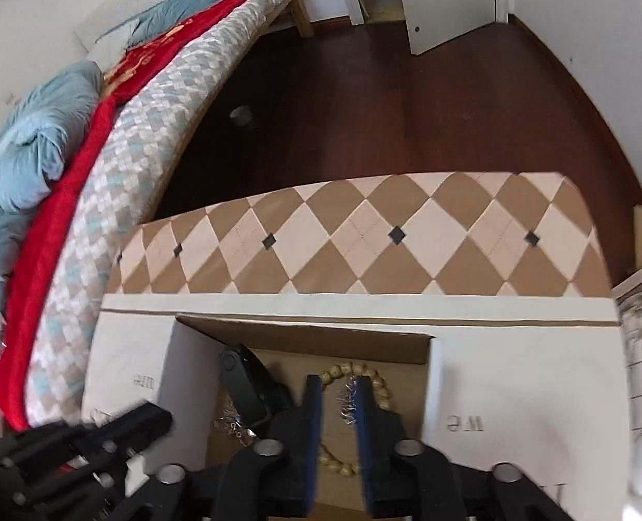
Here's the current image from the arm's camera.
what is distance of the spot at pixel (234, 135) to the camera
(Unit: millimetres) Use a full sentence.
The z-distance from the camera to the spot at pixel (234, 135) is 1238 millimetres.
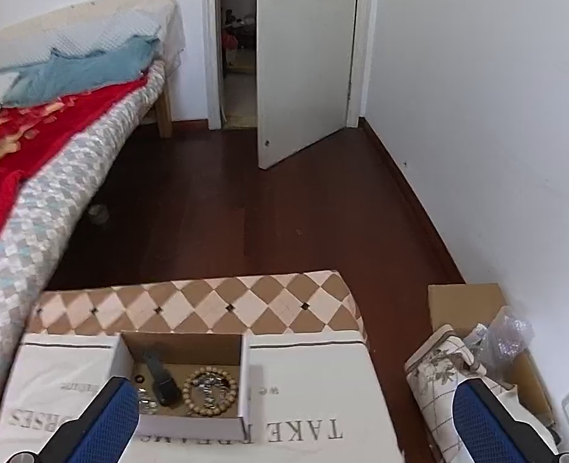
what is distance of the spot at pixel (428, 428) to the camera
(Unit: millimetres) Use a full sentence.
The z-distance from the camera to the spot at pixel (428, 428) is 743 millimetres.
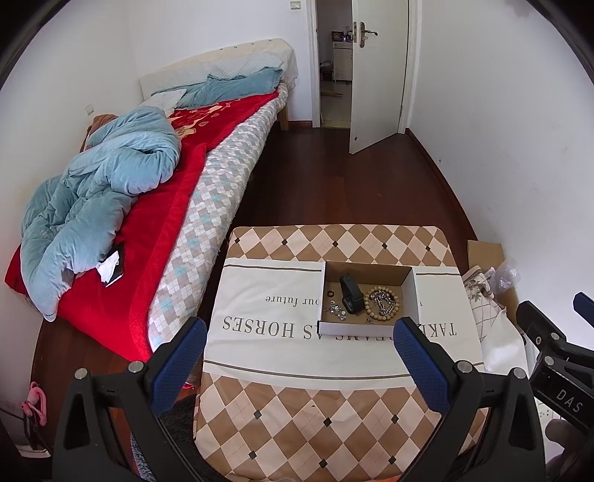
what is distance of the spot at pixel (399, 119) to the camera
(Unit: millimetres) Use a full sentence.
The z-distance from the camera to the spot at pixel (399, 119) is 1827 millimetres.
